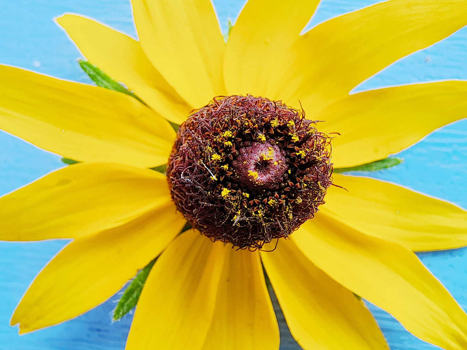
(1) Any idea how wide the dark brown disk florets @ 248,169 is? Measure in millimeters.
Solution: Approx. 17 millimeters
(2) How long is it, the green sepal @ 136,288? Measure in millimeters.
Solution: Approx. 14 millimeters
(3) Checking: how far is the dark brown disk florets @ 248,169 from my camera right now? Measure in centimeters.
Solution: Approx. 5.4 centimeters
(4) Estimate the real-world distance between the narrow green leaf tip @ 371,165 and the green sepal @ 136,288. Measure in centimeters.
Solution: Approx. 3.2 centimeters
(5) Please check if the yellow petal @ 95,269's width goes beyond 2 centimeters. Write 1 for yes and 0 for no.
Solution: 0
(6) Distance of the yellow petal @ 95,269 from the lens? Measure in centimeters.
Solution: Approx. 5.9 centimeters
